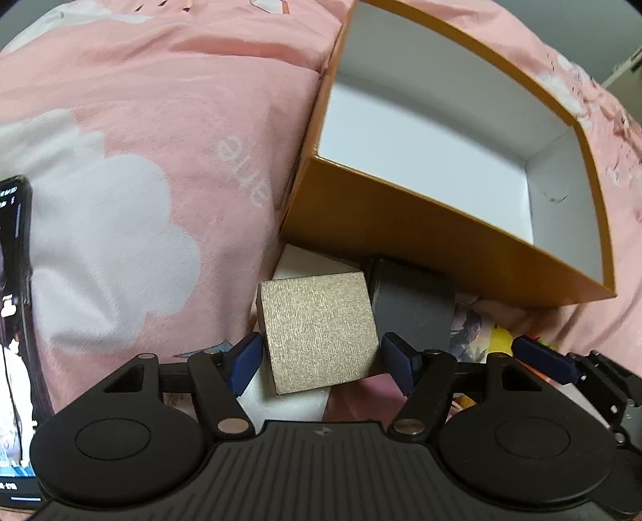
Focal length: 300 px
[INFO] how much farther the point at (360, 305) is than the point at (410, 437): 10 cm
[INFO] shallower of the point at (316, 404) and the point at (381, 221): The point at (381, 221)
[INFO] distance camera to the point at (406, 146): 28 cm
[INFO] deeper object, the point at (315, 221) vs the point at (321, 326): The point at (315, 221)
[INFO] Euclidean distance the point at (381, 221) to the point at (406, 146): 16 cm
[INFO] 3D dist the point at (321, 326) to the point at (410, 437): 9 cm
